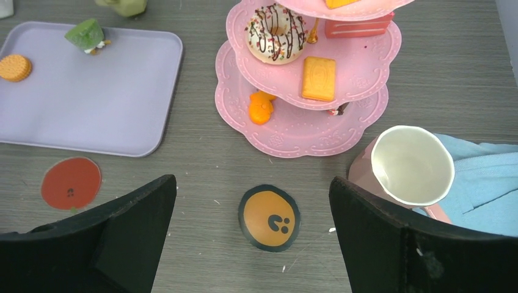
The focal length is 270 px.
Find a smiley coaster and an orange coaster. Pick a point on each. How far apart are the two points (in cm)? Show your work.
Smiley coaster: at (269, 213), depth ≈ 36.0 cm
Orange coaster: at (71, 185), depth ≈ 38.0 cm
Gap across the image ≈ 28.8 cm
Depth gap = 38.0 - 36.0 = 2.0 cm
Distance = √(gap across the image² + depth gap²) = √(28.8² + 2.0²) = 28.9 cm
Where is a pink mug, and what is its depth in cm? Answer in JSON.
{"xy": [402, 169], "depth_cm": 33.3}
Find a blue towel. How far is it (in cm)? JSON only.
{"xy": [479, 204], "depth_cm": 32.1}
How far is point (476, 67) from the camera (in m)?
0.419
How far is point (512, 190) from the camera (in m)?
0.321
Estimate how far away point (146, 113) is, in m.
0.409
